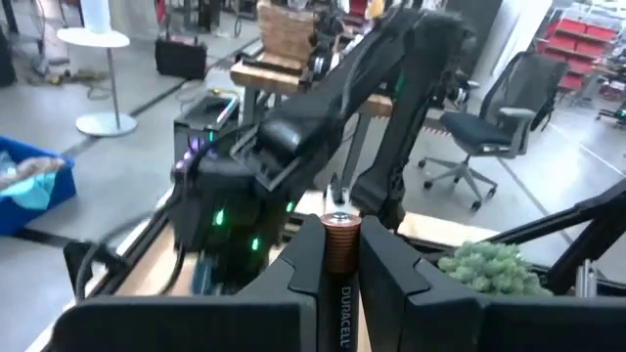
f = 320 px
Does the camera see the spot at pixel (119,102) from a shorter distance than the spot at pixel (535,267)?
no
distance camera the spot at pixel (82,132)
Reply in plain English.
The depth is 2.404 metres.
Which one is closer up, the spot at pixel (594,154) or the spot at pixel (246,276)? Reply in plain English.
The spot at pixel (246,276) is closer to the camera.
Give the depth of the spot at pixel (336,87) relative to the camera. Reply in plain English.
Roughly 0.329 metres.
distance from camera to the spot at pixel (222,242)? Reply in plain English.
Around 0.303 metres.
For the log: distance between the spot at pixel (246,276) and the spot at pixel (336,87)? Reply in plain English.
That's roughly 0.220 metres.
